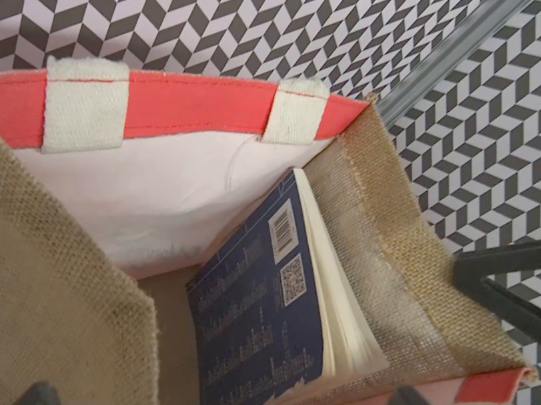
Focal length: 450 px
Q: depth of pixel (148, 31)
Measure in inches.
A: I'd say 16 in.
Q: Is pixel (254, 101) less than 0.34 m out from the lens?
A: yes
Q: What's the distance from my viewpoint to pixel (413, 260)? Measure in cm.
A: Looks like 29 cm.
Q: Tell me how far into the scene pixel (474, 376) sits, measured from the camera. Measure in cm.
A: The camera is 28 cm from pixel (474, 376).
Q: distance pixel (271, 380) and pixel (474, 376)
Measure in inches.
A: 4 in
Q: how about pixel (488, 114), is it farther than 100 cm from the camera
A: no
